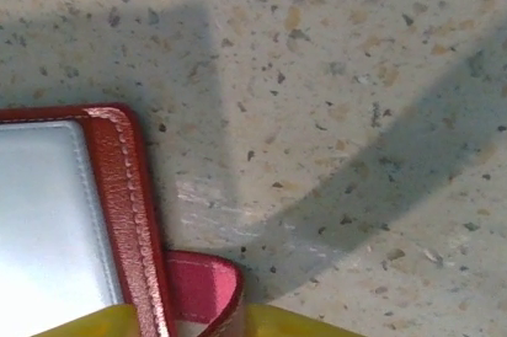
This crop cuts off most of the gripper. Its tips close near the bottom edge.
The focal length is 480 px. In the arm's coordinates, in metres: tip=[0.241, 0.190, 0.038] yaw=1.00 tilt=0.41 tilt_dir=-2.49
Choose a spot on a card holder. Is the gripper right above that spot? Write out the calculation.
Card holder: pixel (22, 213)
Going straight down, the gripper lands at: (192, 326)
Error right in the image ~ -0.057 m
Error up in the image ~ 0.005 m
Image right, in the arm's axes = (cos(yaw), sin(yaw)) = (cos(1.00), sin(1.00)) = (0.540, 0.841)
Image up, in the arm's axes = (-sin(yaw), cos(yaw)) = (-0.841, 0.540)
Move = error right * image right + error up * image up = -0.057 * (0.540, 0.841) + 0.005 * (-0.841, 0.540) = (-0.035, -0.045) m
New position = tip + move = (0.241, 0.190) + (-0.035, -0.045) = (0.206, 0.145) m
Distance to move = sqrt((-0.035)**2 + (-0.045)**2) = 0.057 m
Lined up (within 0.02 m)? 0.057 >= 0.02, so no
